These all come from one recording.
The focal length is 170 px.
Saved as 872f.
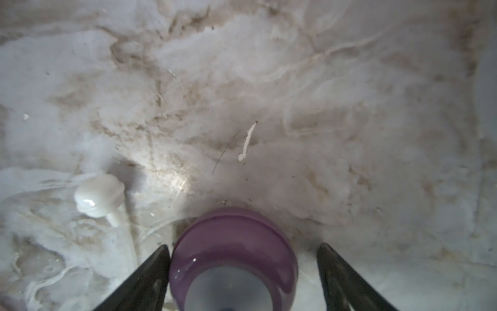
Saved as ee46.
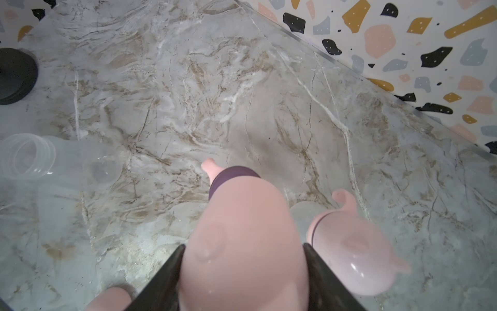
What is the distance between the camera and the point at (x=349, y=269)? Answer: 15.5 centimeters
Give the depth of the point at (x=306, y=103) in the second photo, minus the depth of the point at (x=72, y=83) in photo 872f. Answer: 28.9 centimeters
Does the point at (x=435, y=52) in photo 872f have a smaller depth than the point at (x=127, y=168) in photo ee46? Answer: Yes
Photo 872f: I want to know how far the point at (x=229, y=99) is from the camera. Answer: 7.9 centimeters
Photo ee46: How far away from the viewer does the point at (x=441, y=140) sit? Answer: 36.1 centimeters
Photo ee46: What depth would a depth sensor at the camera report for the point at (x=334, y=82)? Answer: 38.0 centimeters
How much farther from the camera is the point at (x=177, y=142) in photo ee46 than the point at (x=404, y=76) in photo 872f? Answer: 27.8 centimeters
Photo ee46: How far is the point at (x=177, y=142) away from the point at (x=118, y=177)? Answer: 12.5 centimeters
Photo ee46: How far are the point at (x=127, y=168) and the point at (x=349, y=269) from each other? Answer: 37.9 centimeters
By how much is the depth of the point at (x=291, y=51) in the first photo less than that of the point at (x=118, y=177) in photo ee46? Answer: 25.9 centimeters
